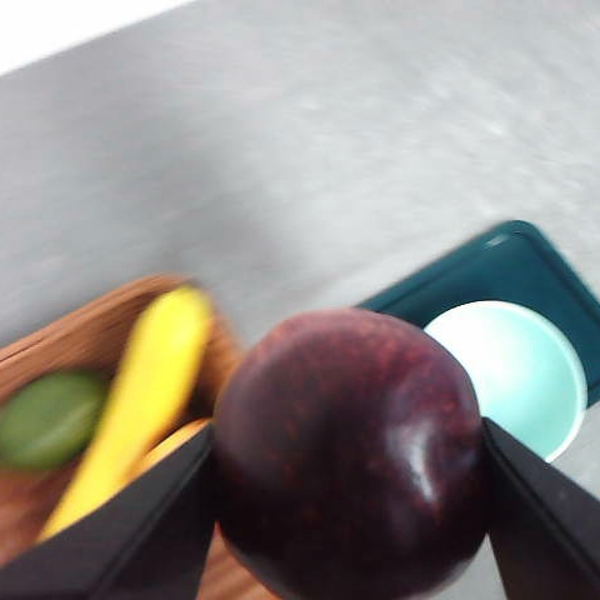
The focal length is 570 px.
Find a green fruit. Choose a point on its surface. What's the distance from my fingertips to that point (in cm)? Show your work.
Where the fingertips would meet: pixel (356, 436), depth: about 12.3 cm
Green fruit: pixel (45, 418), depth: about 36.3 cm
Ahead = object depth - fingertip depth = 36.3 - 12.3 = 24.0 cm
Right of the fingertips: about -19.6 cm
Down from the fingertips: about 4.5 cm
Total distance = sqrt(ahead^2 + right^2 + down^2) = sqrt(24.0^2 + (-19.6)^2 + 4.5^2) = 31.3 cm
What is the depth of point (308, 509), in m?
0.09
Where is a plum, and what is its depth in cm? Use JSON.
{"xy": [350, 450], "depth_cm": 9.0}
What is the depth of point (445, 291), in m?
0.48
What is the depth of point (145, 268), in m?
0.47
